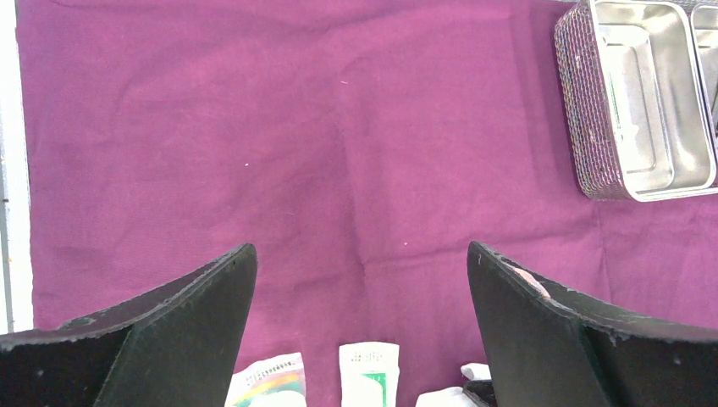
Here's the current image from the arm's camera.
(1) Give the depth of the spot at column 372, row 249 relative to the camera. I need it in centimeters. Just the number.
Solution: 37.4
(2) What's the distance from my viewpoint to the spot at column 224, row 201? I need it in centimeters. Just the number.
Solution: 34.2
(3) Is it the spot at column 187, row 131 or the spot at column 544, row 320 that's closer to the camera?
Solution: spot at column 544, row 320
(4) Assess if the spot at column 628, row 203 is at a larger distance from the camera than the spot at column 305, row 281.
Solution: yes
(5) Distance of the spot at column 64, row 90 from the lens? I need it in centimeters. Just the number.
Solution: 31.7
(6) Measure the straight-line distance from the spot at column 224, row 201 to the spot at column 64, row 90. I need it in centimeters. Just the number.
Solution: 16.5
